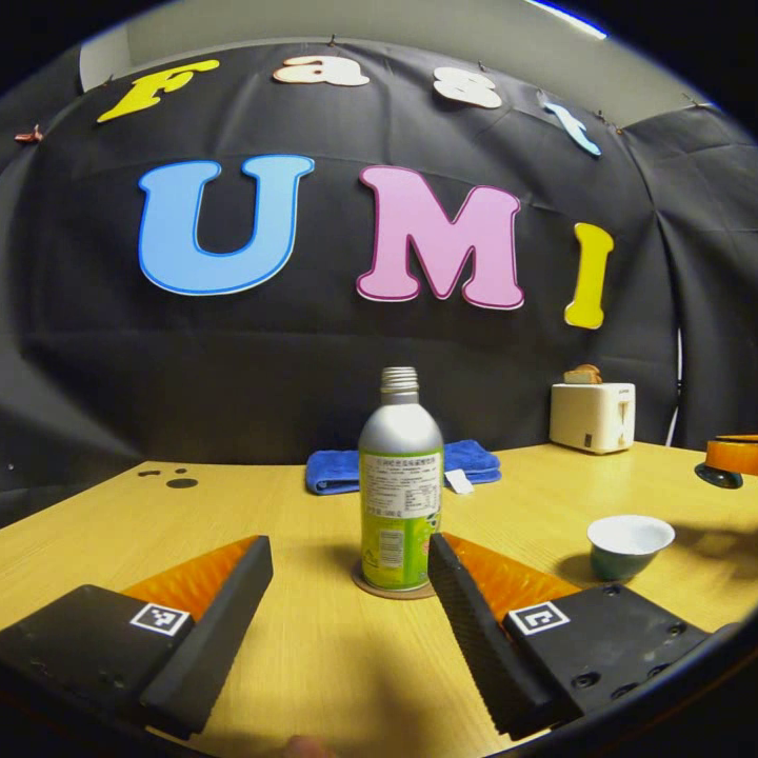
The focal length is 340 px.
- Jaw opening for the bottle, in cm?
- 6.0 centimetres.
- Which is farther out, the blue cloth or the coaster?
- The blue cloth.
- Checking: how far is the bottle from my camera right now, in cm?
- 22.9 centimetres.
